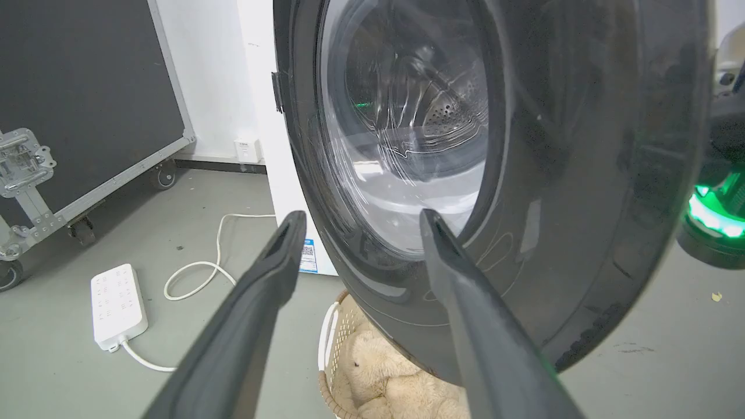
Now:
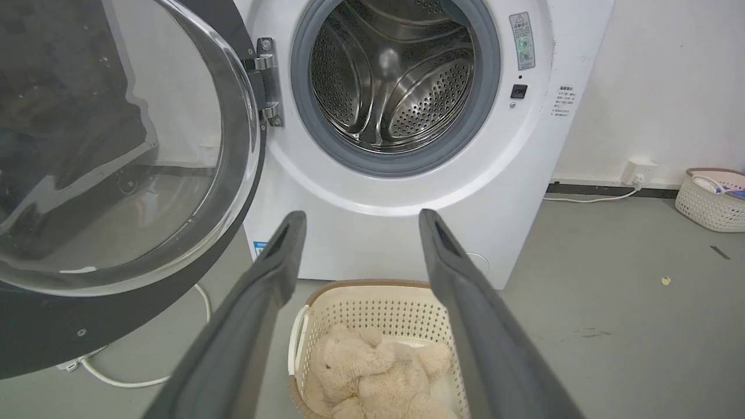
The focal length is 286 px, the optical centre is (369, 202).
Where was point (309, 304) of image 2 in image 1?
[339, 300]
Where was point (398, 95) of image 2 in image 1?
[431, 93]
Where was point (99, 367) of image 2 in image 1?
[138, 350]
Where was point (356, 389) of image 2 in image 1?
[384, 389]
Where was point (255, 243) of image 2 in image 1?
hidden
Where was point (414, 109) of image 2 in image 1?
[446, 109]
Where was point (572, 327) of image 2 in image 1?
[610, 340]
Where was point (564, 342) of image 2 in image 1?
[601, 355]
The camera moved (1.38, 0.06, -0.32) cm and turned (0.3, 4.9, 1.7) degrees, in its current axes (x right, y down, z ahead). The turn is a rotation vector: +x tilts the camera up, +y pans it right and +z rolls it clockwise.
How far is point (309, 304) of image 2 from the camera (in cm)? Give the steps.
Match in image 1: (339, 300)
Lens distortion: small
Without the rotation = (339, 300) rotated by (-0.3, -4.9, -1.7) degrees = (317, 304)
Shift in x = 317 - 309 = 8 px, too small to triangulate
Depth by eye: about 48.3 cm
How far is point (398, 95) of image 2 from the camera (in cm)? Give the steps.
Match in image 1: (431, 93)
Lens distortion: small
Without the rotation = (431, 93) rotated by (-0.3, -4.9, -1.7) degrees = (403, 95)
Shift in x = 403 - 398 = 5 px, too small to triangulate
Depth by eye: about 79.9 cm
